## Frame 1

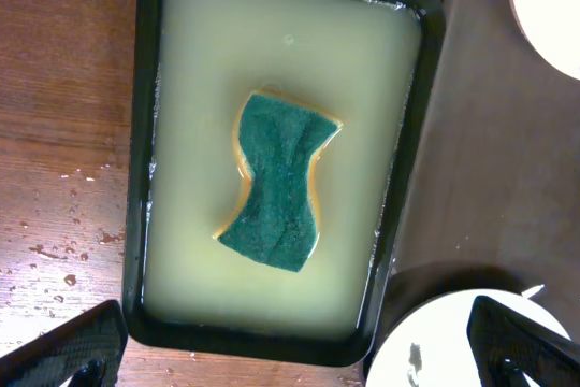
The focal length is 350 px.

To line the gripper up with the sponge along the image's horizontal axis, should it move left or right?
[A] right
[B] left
[B] left
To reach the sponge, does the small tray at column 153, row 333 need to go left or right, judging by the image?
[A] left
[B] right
[B] right
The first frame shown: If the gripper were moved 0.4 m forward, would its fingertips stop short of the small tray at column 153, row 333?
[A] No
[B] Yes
[A] No
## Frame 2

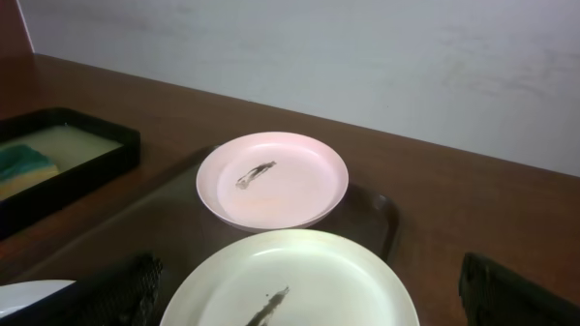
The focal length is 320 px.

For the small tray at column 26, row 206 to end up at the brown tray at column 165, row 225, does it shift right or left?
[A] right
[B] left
[A] right
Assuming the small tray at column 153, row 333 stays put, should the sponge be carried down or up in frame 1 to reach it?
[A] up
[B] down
[B] down
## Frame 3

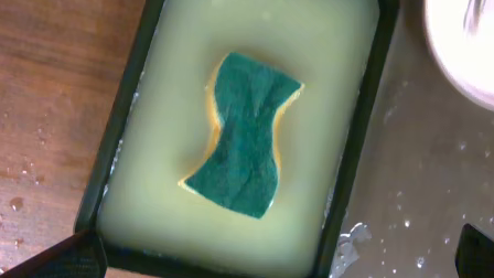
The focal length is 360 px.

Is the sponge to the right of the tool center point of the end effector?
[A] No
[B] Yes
[A] No
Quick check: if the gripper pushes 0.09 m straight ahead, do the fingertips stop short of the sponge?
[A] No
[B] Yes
[B] Yes
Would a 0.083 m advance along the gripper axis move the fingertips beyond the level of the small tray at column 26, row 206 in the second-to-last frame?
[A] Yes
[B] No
[B] No
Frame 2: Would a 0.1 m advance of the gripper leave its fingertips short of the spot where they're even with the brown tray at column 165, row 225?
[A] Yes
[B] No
[A] Yes
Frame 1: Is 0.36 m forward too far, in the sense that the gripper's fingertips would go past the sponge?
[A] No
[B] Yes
[B] Yes
